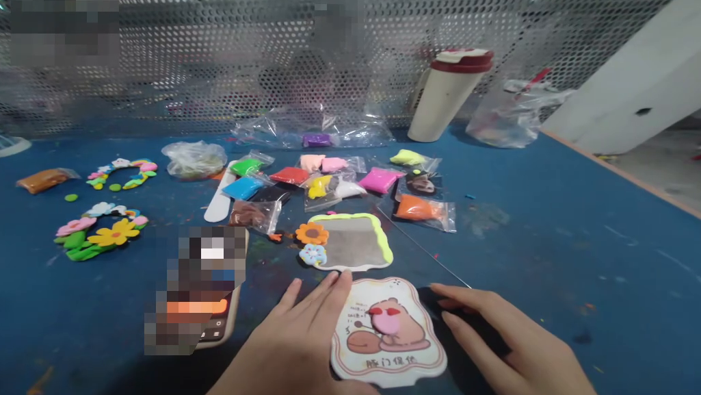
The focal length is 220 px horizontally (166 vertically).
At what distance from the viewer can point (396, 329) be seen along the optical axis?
0.700ft

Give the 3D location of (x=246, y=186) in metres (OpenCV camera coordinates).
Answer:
(-0.169, -0.024, 0.329)

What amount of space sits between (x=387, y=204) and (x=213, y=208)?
0.270m

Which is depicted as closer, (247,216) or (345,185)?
(247,216)

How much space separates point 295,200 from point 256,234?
9.2cm

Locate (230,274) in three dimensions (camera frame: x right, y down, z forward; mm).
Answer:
(-135, 116, 226)

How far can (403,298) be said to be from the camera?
239 mm

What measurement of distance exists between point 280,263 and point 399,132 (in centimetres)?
45.5

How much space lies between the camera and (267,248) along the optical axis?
0.269m

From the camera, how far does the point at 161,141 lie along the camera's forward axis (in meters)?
0.448

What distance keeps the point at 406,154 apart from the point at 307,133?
0.710 feet

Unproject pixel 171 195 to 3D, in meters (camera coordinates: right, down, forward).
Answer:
(-0.306, -0.004, 0.324)

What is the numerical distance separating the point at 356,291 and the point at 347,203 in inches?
6.44

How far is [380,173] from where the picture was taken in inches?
15.28

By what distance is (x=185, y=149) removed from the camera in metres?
0.342

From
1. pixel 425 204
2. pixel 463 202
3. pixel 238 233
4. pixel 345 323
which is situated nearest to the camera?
pixel 345 323

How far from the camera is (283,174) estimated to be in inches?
13.90

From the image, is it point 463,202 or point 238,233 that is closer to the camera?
point 238,233

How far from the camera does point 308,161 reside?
393 millimetres

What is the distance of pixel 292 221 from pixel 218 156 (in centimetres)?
23.2

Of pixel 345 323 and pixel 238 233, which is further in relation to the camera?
pixel 238 233

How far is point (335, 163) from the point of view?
0.400 metres

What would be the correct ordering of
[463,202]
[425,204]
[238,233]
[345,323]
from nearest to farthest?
[345,323] < [238,233] < [425,204] < [463,202]
